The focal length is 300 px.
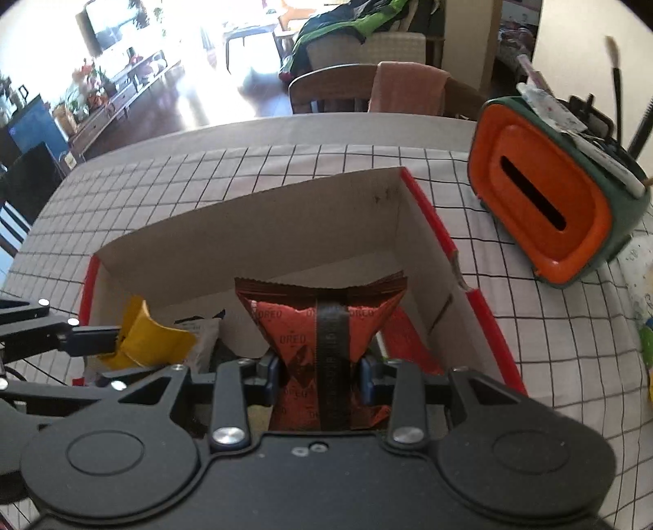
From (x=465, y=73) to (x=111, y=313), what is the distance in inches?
83.92

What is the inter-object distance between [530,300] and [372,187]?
200mm

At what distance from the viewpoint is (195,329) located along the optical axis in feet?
0.81

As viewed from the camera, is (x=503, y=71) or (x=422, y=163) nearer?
(x=422, y=163)

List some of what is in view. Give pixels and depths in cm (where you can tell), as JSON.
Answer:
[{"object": "reddish-brown biscuit packet", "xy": [323, 322], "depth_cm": 12.1}, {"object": "white wrapper", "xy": [202, 338]}, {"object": "open cardboard box", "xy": [229, 228], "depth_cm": 23.7}]

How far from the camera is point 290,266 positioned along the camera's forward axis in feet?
0.96

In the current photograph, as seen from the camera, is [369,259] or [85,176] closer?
[369,259]

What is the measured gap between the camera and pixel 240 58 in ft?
9.13

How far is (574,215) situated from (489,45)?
1.94 m

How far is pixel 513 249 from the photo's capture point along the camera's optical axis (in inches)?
11.55

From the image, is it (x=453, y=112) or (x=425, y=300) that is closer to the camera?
(x=425, y=300)

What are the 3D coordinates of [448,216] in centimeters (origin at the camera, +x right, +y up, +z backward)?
(14.7, 7.0, -32.6)

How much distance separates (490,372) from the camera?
0.15 m

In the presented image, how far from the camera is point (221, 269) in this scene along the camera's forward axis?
0.27 meters

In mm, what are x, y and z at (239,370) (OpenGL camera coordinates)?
(-25, -28, -86)

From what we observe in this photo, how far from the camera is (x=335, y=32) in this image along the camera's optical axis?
1.24m

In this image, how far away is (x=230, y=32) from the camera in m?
2.26

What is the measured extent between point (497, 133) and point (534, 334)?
0.672ft
